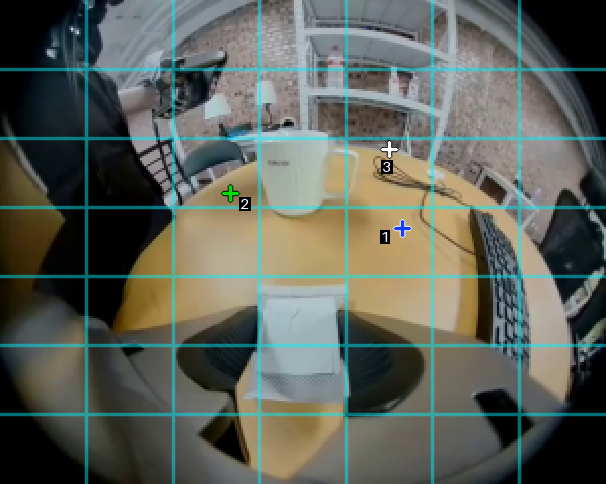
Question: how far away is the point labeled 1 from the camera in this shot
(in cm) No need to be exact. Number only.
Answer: 16

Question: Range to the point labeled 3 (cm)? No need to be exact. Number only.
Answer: 103

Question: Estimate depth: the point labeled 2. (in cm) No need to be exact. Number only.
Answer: 25

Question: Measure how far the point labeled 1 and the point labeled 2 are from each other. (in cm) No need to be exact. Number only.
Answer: 29

